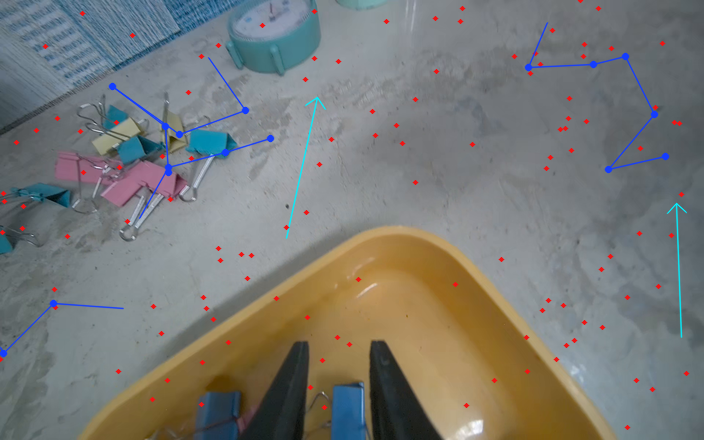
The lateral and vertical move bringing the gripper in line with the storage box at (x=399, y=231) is 3 centimetres to the right and 2 centimetres up.
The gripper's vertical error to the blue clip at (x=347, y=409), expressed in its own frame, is 7 centimetres down.
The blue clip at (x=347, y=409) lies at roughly 14 centimetres from the camera.
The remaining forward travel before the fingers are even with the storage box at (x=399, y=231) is 6 centimetres.
